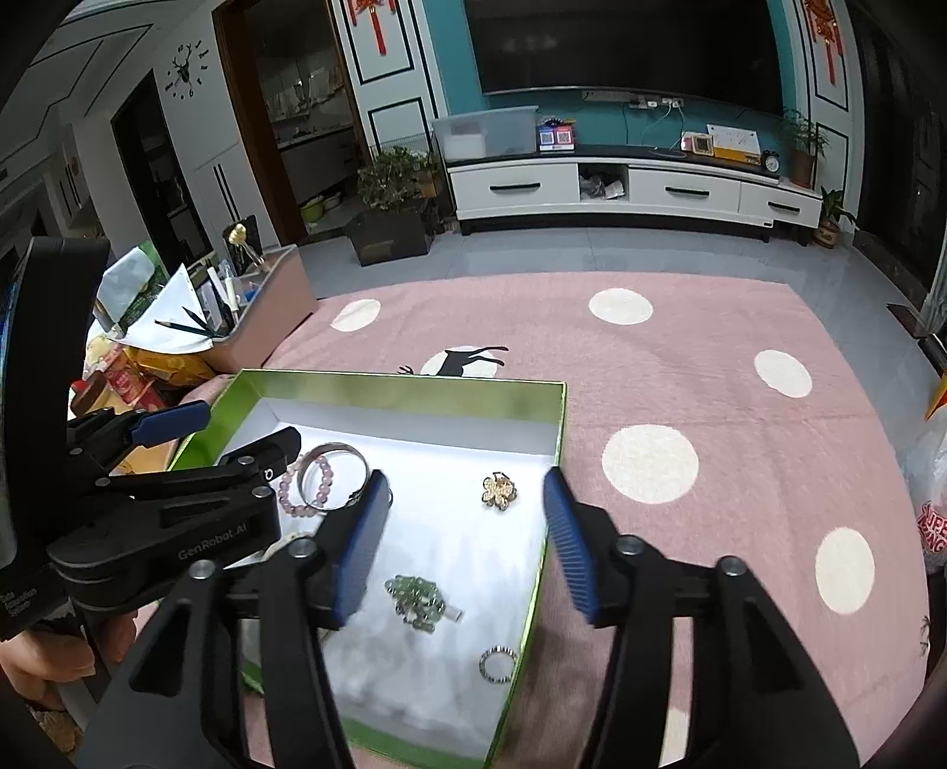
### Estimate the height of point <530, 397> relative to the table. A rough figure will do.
It's 0.06 metres up.

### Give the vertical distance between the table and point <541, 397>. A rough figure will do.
It's 0.06 metres up.

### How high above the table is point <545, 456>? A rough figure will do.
It's 0.00 metres up.

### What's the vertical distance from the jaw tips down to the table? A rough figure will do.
The tips are 0.11 metres up.

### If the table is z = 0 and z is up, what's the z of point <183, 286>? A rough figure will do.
Its height is 0.12 metres.

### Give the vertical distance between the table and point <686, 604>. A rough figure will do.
It's 0.14 metres up.

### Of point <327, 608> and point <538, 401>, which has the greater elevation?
It's point <327, 608>.

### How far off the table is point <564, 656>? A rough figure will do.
It's 0.00 metres up.

